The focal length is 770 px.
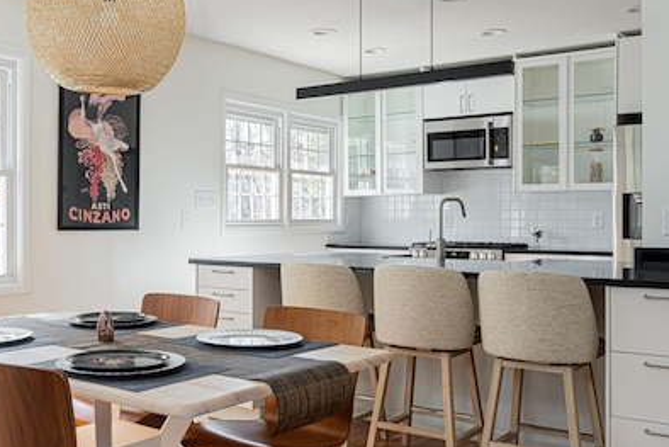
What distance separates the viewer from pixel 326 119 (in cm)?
683

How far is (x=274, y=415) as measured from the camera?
6.97 feet

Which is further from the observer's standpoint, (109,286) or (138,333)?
(109,286)

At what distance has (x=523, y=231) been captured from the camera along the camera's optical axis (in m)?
6.54

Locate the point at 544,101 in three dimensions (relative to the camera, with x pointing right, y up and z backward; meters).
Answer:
(1.53, 0.90, -5.90)

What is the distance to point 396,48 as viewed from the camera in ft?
19.3

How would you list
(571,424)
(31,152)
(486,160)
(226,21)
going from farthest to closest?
(486,160)
(226,21)
(31,152)
(571,424)

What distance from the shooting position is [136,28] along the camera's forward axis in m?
2.23

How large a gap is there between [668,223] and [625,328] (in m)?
0.72

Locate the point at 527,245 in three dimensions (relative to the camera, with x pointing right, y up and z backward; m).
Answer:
(1.54, -0.18, -6.36)

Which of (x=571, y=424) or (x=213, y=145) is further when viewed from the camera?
(x=213, y=145)

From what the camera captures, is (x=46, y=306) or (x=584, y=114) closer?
(x=46, y=306)

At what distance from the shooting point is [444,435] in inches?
130

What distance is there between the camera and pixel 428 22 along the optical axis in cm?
512

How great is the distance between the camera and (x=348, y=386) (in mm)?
2072

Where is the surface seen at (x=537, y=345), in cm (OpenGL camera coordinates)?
(78, -48, -307)

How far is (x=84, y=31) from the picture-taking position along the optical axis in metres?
2.18

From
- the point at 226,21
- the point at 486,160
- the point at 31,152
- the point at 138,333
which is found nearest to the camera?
the point at 138,333

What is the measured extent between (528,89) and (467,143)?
628mm

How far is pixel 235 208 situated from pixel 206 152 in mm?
597

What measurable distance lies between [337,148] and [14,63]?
3392 mm

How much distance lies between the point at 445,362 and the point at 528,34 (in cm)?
310

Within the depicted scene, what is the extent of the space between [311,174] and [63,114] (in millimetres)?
2763
